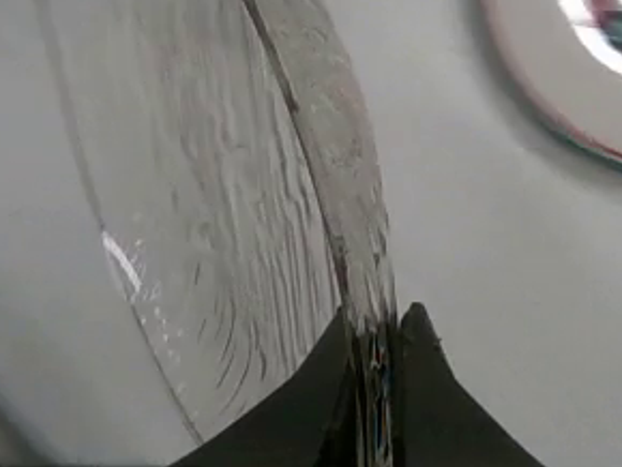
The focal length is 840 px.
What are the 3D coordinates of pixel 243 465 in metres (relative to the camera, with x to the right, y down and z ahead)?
(-0.006, 0.022, 0.080)

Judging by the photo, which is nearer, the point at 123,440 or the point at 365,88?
the point at 365,88

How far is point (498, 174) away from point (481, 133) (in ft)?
0.070

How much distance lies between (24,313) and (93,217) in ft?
0.212

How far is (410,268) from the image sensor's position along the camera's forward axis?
409mm

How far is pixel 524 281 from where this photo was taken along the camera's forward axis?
39.5 centimetres

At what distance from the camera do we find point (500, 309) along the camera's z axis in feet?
1.308

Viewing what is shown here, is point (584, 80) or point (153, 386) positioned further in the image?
point (153, 386)

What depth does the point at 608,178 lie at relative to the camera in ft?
1.254

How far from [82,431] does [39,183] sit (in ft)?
0.432

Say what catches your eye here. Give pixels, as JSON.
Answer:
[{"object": "clear glass plate", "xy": [209, 131]}]

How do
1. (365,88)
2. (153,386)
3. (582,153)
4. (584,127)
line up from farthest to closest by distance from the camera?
(153,386), (365,88), (582,153), (584,127)

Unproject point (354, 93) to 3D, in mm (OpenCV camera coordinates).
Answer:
(22, -69, 412)

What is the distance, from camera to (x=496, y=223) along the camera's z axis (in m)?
0.397

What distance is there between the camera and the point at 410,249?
0.409 m

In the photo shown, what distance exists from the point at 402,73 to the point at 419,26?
0.94 inches

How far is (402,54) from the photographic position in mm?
404

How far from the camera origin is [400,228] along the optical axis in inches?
16.11
